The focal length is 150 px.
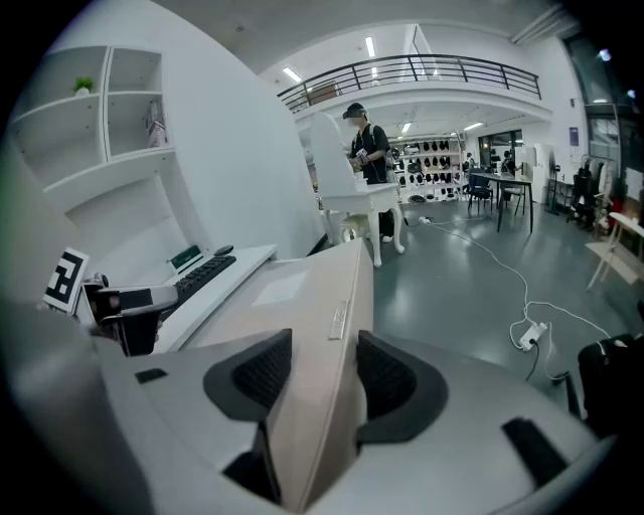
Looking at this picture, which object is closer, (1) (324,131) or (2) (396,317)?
(2) (396,317)

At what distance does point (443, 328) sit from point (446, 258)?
895mm

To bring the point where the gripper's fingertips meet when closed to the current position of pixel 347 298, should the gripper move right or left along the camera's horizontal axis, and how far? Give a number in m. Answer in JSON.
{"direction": "right", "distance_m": 0.024}

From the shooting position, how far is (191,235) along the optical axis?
61.3 cm

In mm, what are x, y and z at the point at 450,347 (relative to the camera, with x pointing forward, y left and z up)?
(642, -706, -513)

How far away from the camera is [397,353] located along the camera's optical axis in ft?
0.20

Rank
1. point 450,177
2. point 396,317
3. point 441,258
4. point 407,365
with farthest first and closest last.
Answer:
point 450,177 → point 441,258 → point 396,317 → point 407,365

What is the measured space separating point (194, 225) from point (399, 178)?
14.483 ft

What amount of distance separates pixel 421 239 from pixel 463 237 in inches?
23.53

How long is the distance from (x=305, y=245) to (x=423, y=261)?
1.33 m

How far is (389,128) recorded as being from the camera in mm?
3622

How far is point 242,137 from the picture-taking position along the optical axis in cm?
81.2

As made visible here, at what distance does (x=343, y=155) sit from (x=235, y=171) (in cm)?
87.1

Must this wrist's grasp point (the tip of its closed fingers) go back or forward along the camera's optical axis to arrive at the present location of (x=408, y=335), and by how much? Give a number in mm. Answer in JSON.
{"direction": "forward", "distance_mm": 701}

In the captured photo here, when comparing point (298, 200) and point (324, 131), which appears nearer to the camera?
point (324, 131)

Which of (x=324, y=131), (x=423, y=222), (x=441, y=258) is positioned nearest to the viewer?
(x=324, y=131)

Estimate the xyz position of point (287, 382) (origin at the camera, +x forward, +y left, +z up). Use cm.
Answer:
(7.9, 2.5, -8.0)

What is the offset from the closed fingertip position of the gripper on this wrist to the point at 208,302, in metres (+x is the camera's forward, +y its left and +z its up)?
(0.172, 0.250, -0.046)

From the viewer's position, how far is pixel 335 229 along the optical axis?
90.83 inches

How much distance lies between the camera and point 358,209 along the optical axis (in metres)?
1.41

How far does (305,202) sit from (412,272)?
1.47m

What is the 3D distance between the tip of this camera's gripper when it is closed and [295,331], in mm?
19

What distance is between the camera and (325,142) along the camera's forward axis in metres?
1.25

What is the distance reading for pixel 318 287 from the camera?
143 mm

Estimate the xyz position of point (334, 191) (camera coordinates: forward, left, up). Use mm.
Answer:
(1527, -91, 695)

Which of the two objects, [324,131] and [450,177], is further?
[450,177]

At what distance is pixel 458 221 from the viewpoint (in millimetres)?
2016
